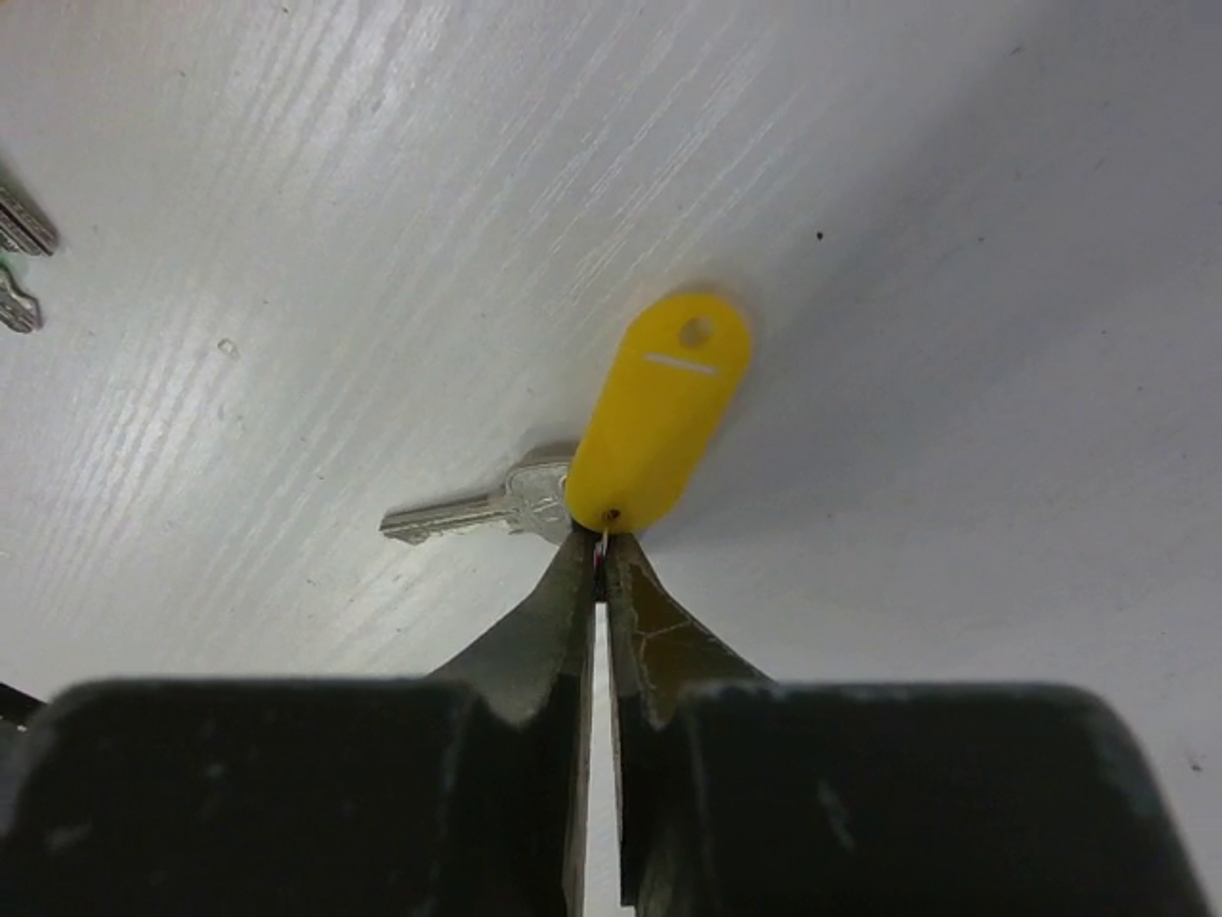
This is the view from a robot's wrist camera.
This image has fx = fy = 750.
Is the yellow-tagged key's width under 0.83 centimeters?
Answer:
no
